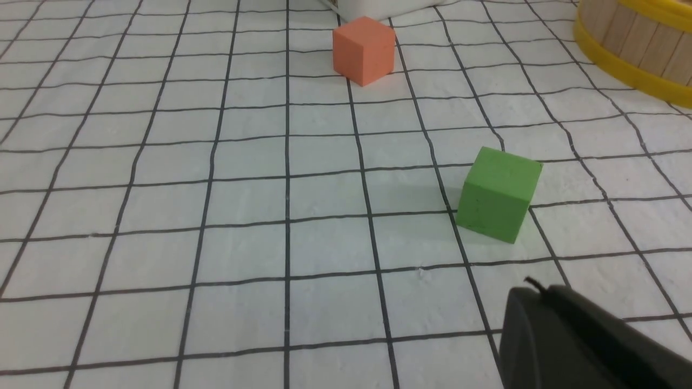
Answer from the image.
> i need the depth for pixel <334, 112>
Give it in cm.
Pixel <334, 112> sits about 36.9 centimeters away.
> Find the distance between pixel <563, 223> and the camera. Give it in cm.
29.0 centimeters from the camera.
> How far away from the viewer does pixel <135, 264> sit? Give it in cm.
I'd estimate 26.3 centimeters.
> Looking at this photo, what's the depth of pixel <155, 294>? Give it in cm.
Close to 25.0 centimeters.
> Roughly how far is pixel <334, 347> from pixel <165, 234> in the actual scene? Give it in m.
Roughly 0.120 meters.
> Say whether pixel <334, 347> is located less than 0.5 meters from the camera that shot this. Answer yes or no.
yes
